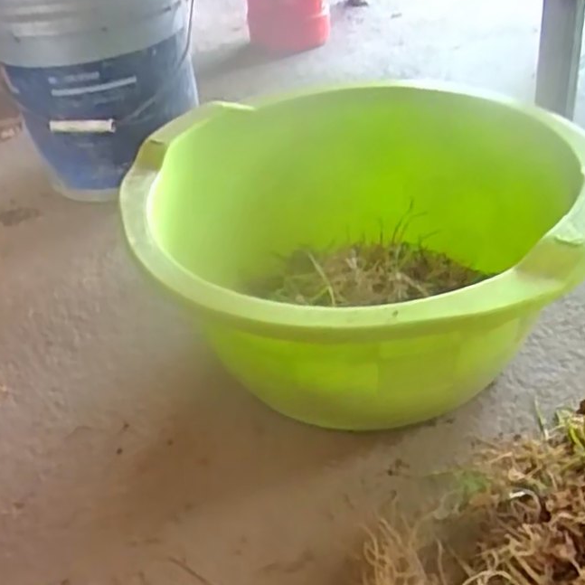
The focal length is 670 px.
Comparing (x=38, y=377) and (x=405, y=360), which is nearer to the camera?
(x=405, y=360)

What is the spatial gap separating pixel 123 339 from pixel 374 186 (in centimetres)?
30.0

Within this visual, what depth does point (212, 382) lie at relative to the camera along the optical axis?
0.607 m

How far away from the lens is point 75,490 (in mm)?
534

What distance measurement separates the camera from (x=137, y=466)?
21.49 inches

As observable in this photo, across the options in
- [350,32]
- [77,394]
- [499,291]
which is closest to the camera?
[499,291]

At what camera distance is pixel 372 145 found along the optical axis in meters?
0.679

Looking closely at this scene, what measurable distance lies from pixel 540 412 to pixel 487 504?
0.155 m

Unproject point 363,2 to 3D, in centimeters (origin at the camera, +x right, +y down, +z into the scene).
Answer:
(17.4, -71.2, 166.0)

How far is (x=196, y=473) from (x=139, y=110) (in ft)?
1.690

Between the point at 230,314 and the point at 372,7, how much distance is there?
1.428 metres

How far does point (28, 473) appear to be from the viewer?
55.3 cm

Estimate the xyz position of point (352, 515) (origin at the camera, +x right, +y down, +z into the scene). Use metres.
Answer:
(0.043, 0.163, 0.479)

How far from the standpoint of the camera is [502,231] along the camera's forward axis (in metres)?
0.672

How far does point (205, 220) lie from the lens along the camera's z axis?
65.4 centimetres

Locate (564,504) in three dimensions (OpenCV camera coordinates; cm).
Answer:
(15.7, 12.2, 37.5)

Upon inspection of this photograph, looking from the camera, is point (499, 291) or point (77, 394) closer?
point (499, 291)

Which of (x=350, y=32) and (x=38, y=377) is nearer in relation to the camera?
(x=38, y=377)

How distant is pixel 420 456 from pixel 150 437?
9.02 inches

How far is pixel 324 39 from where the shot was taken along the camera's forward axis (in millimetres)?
1351

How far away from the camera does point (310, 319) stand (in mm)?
406

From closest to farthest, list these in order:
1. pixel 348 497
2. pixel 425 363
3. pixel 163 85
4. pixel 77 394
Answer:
pixel 425 363 → pixel 348 497 → pixel 77 394 → pixel 163 85

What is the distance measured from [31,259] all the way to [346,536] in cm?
56.8
